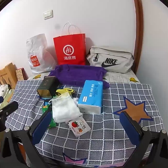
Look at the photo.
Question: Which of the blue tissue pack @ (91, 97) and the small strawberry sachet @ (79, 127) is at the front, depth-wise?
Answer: The small strawberry sachet is nearer.

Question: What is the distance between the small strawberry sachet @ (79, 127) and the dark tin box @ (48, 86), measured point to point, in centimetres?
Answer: 25 centimetres or so.

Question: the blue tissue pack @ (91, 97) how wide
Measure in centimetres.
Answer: Roughly 9 centimetres.

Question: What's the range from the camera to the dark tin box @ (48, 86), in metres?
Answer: Estimated at 0.37 metres.

